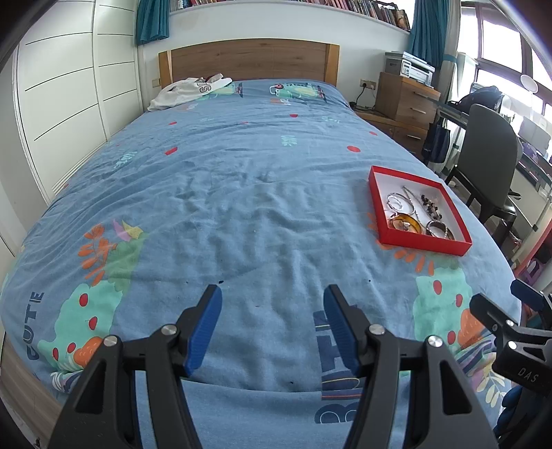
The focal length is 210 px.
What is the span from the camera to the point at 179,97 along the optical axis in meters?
1.13

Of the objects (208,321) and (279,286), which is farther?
(279,286)

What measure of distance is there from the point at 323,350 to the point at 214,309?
168 mm

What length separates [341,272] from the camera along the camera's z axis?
0.901ft

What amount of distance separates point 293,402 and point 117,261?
0.33m

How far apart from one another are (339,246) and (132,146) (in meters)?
0.77

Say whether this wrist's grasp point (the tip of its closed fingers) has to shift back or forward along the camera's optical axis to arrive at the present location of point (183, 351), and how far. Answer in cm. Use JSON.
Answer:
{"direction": "back", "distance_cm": 6.6}

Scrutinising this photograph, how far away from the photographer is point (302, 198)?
0.38m

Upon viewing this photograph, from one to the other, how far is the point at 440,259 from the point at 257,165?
42.6 centimetres

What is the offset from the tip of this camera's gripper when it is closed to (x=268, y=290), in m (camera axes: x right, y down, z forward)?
(-0.006, 0.038, 0.128)

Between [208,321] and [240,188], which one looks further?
[240,188]

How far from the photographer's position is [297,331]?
0.22 metres

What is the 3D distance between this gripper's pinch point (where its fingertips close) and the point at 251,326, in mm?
120

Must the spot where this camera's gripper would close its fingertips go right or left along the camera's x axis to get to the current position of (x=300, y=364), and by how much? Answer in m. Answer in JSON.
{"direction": "right", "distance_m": 0.030}

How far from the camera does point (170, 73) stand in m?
1.31

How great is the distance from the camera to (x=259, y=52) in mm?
1282

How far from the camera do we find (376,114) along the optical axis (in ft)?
4.80

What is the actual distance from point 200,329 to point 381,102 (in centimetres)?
219.8

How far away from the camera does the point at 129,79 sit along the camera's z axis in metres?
1.18

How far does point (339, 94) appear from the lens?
1.30 m

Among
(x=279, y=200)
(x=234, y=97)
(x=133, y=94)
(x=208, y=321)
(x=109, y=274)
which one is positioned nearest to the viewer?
(x=208, y=321)

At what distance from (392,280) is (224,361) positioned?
0.24 meters

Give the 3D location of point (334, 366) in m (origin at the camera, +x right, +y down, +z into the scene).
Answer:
(0.068, 0.149, 0.195)

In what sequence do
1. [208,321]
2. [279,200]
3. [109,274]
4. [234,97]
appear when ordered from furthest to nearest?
1. [234,97]
2. [279,200]
3. [109,274]
4. [208,321]

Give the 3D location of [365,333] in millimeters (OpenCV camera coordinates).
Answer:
(36, 40, 71)

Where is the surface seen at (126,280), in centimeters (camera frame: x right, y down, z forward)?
(-22.1, 7.2, 25.7)

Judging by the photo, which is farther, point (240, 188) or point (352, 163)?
point (352, 163)
